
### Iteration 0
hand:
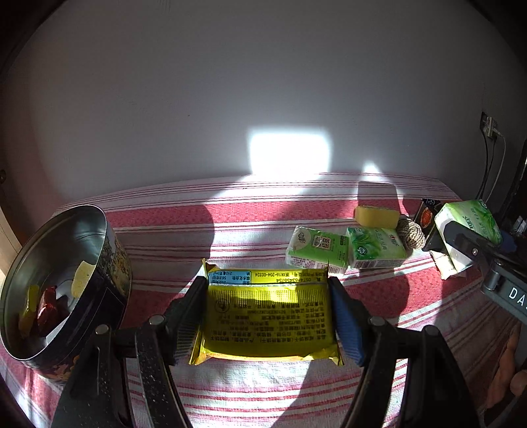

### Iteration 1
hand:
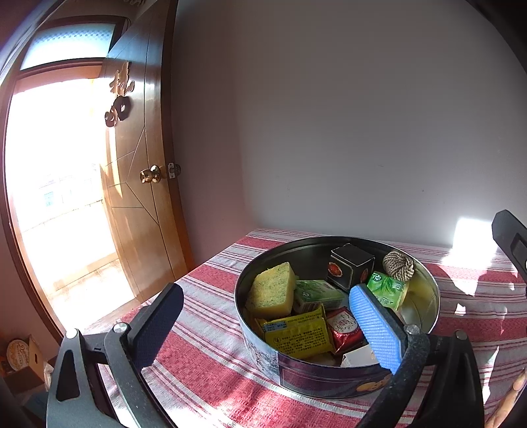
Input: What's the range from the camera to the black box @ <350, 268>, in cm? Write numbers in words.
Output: Twenty-eight centimetres
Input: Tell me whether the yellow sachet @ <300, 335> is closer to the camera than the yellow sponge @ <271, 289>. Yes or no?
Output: Yes
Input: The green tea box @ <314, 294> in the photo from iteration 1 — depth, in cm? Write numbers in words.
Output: Twenty-four centimetres
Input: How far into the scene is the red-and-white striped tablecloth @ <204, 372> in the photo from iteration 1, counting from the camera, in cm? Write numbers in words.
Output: Eighteen centimetres
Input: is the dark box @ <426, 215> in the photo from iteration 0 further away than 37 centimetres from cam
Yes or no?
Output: No
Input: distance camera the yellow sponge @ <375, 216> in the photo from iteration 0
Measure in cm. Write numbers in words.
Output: Twenty-three centimetres
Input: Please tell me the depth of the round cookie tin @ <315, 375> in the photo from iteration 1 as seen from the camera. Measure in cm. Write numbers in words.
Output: Thirteen centimetres
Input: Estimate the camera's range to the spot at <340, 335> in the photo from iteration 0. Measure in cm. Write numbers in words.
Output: Eight centimetres
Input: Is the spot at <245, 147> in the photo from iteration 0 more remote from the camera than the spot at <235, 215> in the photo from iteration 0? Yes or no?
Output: Yes
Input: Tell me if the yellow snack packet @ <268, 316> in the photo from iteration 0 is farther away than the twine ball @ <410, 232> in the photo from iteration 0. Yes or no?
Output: No
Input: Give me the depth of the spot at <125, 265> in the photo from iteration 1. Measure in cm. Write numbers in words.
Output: One hundred twelve centimetres
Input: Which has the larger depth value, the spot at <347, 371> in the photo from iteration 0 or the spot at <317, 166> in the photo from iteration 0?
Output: The spot at <317, 166> in the photo from iteration 0
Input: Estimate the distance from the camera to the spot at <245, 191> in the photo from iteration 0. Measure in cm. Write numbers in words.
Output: Thirty-six centimetres
